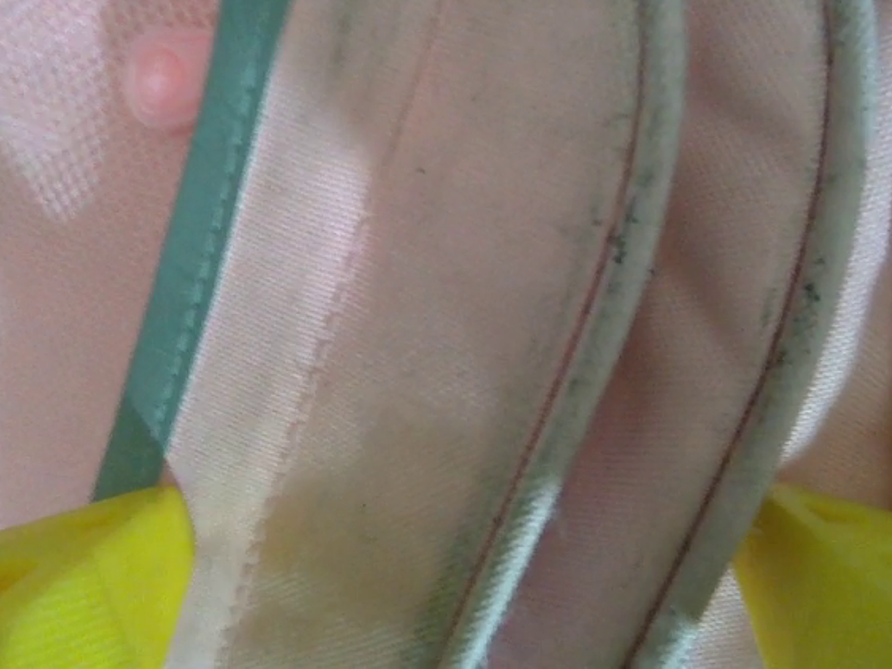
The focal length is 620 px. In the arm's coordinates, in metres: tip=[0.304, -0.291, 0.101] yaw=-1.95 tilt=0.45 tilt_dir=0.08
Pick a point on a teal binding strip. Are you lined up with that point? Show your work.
Teal binding strip: at (151, 392)
Spot straight below the gripper: (460, 516)
Offset right in the image ≈ -0.045 m
Offset up in the image ≈ 0.019 m
Image right, in the arm's axes = (cos(yaw), sin(yaw)) = (cos(-1.95), sin(-1.95)) = (-0.370, -0.929)
Image up, in the arm's axes = (-sin(yaw), cos(yaw)) = (0.929, -0.370)
Move = offset right × image right + offset up × image up = -0.045 × (-0.370, -0.929) + 0.019 × (0.929, -0.370) = (0.034, 0.035) m
New position = tip + move = (0.304, -0.291) + (0.034, 0.035) = (0.338, -0.256) m
Length of the move = √(0.034² + 0.035²) = 0.049 m
Lined up (within 0.02 m)? 0.049 ≥ 0.02, so no
